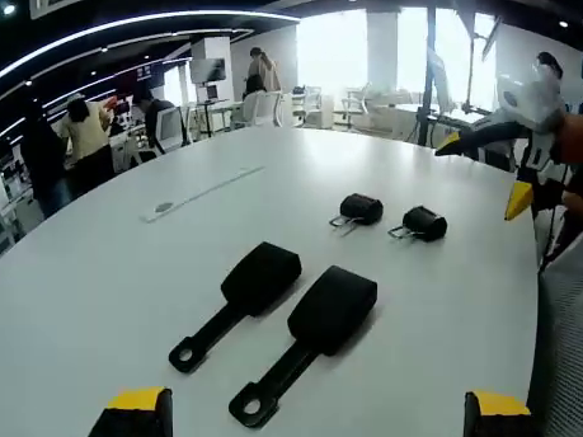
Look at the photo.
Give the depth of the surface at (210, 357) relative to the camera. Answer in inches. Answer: 7 inches.
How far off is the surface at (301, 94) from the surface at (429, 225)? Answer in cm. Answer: 507 centimeters.
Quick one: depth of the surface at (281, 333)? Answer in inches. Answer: 8 inches.
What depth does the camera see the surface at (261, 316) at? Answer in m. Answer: 0.22 meters.
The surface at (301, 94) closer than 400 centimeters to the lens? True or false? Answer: False.
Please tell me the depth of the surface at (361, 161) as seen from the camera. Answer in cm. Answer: 59 centimeters.
